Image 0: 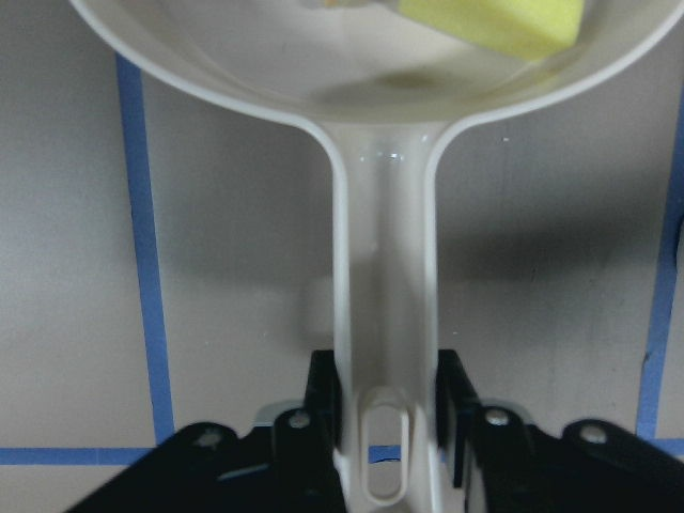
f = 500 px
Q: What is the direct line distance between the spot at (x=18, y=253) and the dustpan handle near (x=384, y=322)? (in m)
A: I get 0.176m.
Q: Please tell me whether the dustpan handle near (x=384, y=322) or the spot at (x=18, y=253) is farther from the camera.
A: the spot at (x=18, y=253)
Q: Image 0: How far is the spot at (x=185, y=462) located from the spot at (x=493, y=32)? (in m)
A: The distance is about 0.180m.
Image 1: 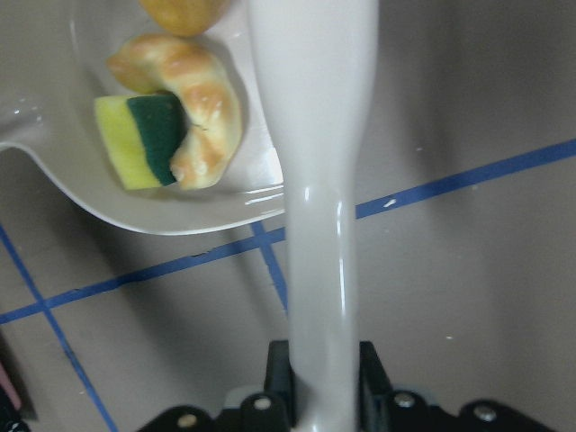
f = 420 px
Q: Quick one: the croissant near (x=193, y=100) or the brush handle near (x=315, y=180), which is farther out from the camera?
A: Probably the croissant.
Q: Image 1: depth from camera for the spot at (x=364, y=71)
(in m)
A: It's 0.130m away.
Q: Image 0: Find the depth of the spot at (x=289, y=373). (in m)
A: 0.240m from the camera.
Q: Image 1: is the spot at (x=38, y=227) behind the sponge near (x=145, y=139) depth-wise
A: Yes.
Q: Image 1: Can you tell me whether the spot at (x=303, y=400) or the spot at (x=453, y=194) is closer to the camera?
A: the spot at (x=303, y=400)
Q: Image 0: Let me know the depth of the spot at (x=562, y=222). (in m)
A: It's about 0.225m away.
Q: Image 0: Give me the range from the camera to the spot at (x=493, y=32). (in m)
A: About 0.192m from the camera.
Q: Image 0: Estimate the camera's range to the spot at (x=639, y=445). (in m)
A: Roughly 0.099m from the viewpoint.
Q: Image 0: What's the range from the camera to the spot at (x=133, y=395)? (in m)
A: I'd estimate 0.241m.
